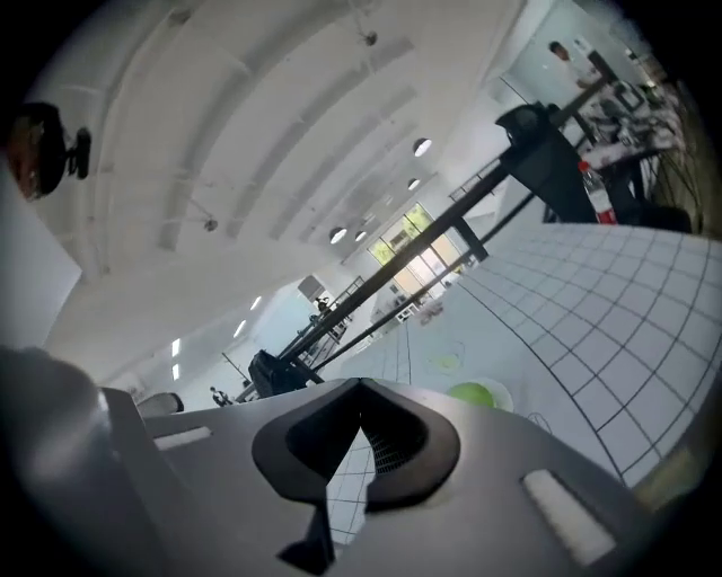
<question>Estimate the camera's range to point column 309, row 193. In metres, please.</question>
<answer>The depth of point column 309, row 193 is 3.91 metres.</answer>
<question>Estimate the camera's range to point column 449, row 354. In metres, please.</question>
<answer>The depth of point column 449, row 354 is 0.43 metres.</answer>
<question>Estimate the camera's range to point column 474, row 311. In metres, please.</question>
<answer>The depth of point column 474, row 311 is 0.48 metres.</answer>
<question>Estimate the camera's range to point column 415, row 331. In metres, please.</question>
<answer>The depth of point column 415, row 331 is 0.67 metres.</answer>
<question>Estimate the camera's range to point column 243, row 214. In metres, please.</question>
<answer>The depth of point column 243, row 214 is 2.97 metres.</answer>
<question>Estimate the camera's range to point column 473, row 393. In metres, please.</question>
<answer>The depth of point column 473, row 393 is 0.25 metres.</answer>
